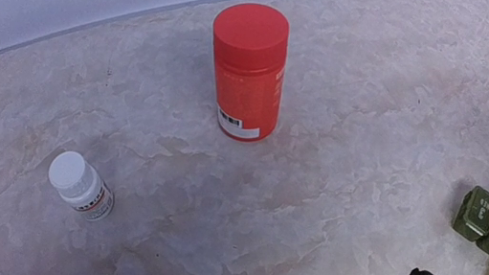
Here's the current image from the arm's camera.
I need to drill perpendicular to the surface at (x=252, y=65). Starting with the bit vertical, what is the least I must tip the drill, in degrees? 90 deg
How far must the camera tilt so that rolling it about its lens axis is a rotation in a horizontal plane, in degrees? 34 deg
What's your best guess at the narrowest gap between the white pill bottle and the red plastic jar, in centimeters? 10.3 centimeters
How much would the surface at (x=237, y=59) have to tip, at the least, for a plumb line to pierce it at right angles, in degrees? 90 deg
